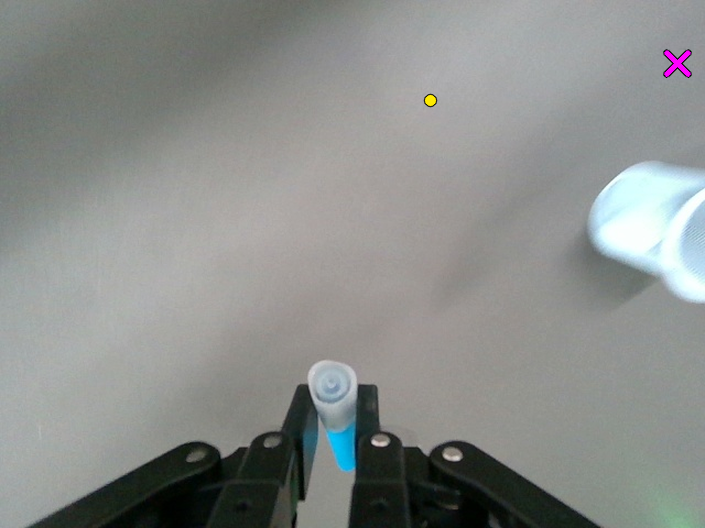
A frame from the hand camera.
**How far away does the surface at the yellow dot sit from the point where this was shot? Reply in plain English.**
I'd say 33.9 centimeters.

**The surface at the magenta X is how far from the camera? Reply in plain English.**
Estimated at 34.8 centimeters.

